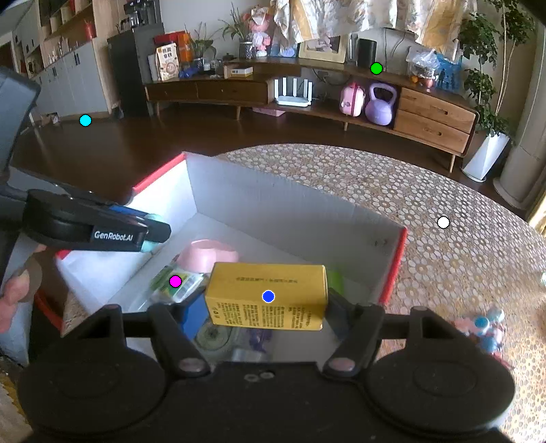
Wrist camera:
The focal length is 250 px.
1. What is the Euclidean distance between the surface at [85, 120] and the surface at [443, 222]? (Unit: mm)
3581
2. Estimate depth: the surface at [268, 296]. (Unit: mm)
123
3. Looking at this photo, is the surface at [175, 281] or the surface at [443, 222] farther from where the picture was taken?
surface at [443, 222]
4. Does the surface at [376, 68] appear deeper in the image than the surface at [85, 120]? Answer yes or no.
no
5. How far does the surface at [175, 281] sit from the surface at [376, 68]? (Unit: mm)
1809
